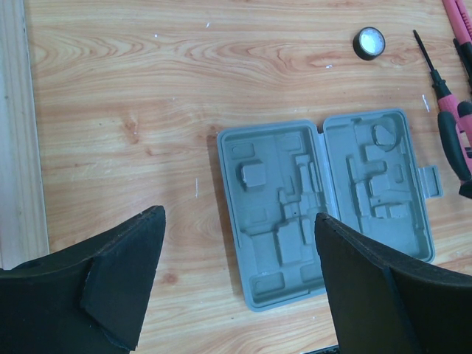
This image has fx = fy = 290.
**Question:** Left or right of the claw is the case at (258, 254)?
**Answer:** Right

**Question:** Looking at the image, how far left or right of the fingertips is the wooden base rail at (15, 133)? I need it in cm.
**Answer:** 20.5 centimeters to the left

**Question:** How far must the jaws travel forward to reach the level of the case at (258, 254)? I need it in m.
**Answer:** Approximately 0.063 meters

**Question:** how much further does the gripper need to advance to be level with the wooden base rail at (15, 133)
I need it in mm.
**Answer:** Approximately 111 millimeters

